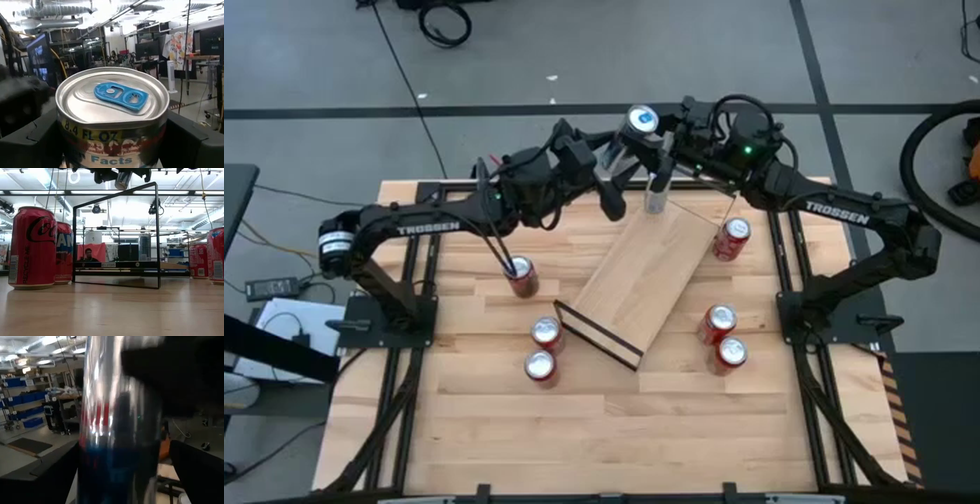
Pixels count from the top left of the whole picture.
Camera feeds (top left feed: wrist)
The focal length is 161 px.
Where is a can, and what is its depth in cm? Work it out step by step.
Pixel: (112, 113)
Endpoints: (57, 117), (167, 117)
Apparent size = 167 - 57 = 110 px
Real size ≈ 4.9 cm
Distance from the camera = focal length * real size / apparent size = 161 * 4.9 / 110 = 7.2 cm
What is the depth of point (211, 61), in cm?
292.6
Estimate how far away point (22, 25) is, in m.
4.935
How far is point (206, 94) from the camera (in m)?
3.733
